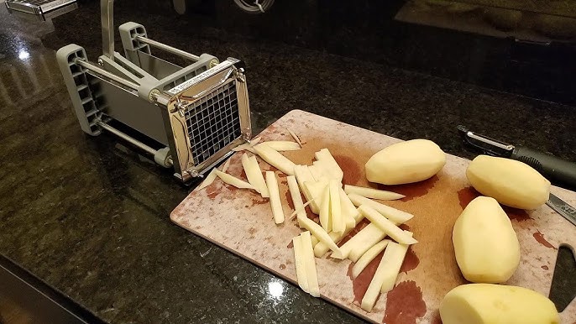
[request] Of the metal rod on cutter at (167,48) and the peeled potato at (508,181), which sits deeper in the scene?
[reply] the metal rod on cutter
[request] Work out which of point (20,156) and the raw potato fry at (379,277) is closer to the camera.
[reply] the raw potato fry at (379,277)
[request] Taking 28 centimeters as the threshold, is the whole peeled potato at (485,243) beyond it from the camera?
[reply] yes
[request] Give the depth of the metal blade grid at (213,122) relative to the camera.
[reply] 84.7 centimeters
